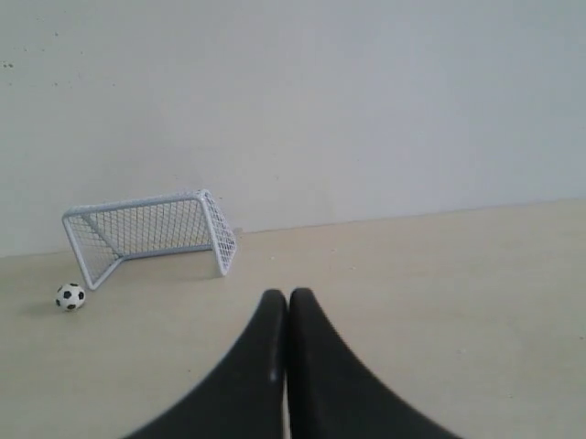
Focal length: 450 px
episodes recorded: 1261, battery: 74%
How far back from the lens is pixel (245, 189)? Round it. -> 70 cm
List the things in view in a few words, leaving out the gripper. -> Soccer ball, small goal, wall, flat tan surface
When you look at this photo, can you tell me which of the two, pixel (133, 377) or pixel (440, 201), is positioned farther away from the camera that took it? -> pixel (440, 201)
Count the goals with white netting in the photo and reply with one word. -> One
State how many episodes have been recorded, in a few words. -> 1261 episodes
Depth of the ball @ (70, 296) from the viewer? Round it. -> 61 cm
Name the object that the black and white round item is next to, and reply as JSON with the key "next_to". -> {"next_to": "goal"}
